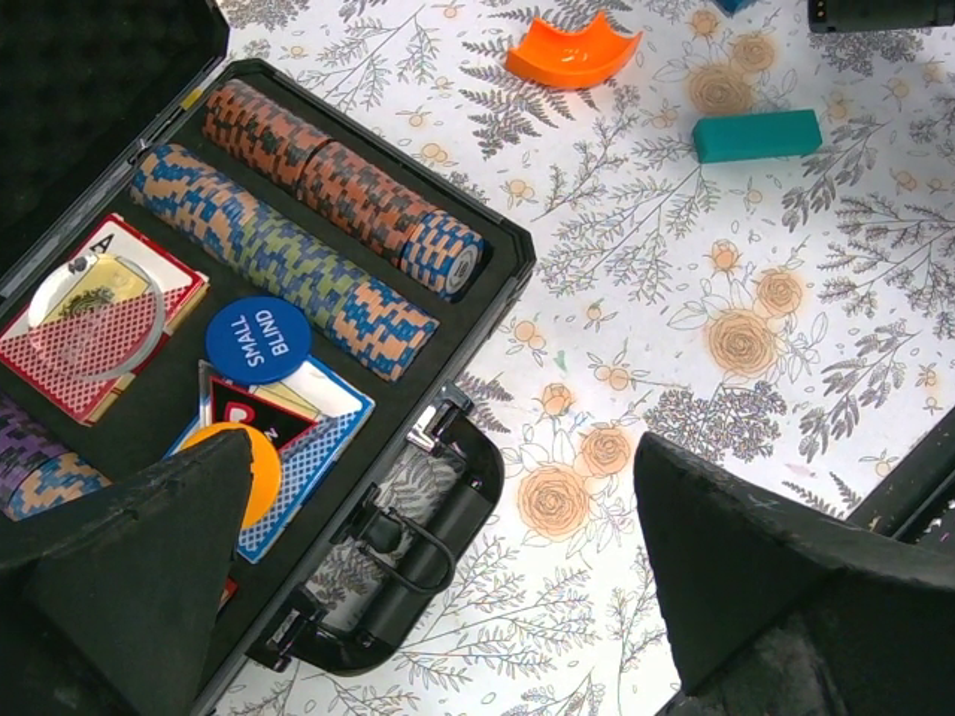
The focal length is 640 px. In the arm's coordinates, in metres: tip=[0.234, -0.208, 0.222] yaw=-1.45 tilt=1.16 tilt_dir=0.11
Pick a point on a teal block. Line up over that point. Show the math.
Teal block: at (766, 134)
Where the gripper would land: (436, 507)
Gap right in the picture ≈ 0.207 m
Gap up in the picture ≈ 0.228 m
Picture right, in the arm's axes = (cos(yaw), sin(yaw)) = (cos(-1.45), sin(-1.45)) = (0.121, -0.993)
Picture up, in the arm's axes = (-sin(yaw), cos(yaw)) = (0.993, 0.121)
Move = gap right · picture right + gap up · picture up = 0.207 · (0.121, -0.993) + 0.228 · (0.993, 0.121) = (0.251, -0.178) m
Goal = tip + move = (0.234, -0.208) + (0.251, -0.178) = (0.485, -0.386) m
Distance to move = √(0.251² + (-0.178)²) = 0.308 m
Lined up before the move (within 0.02 m)? 0.308 ≥ 0.02, so no
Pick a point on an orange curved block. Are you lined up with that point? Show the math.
Orange curved block: at (567, 60)
Where the gripper would land: (436, 507)
Gap right in the picture ≈ 0.084 m
Gap up in the picture ≈ 0.281 m
Picture right, in the arm's axes = (cos(yaw), sin(yaw)) = (cos(-1.45), sin(-1.45)) = (0.121, -0.993)
Picture up, in the arm's axes = (-sin(yaw), cos(yaw)) = (0.993, 0.121)
Move = gap right · picture right + gap up · picture up = 0.084 · (0.121, -0.993) + 0.281 · (0.993, 0.121) = (0.289, -0.049) m
Goal = tip + move = (0.234, -0.208) + (0.289, -0.049) = (0.523, -0.257) m
Distance to move = √(0.289² + (-0.049)²) = 0.293 m
Lined up (within 0.02 m)? 0.293 ≥ 0.02, so no
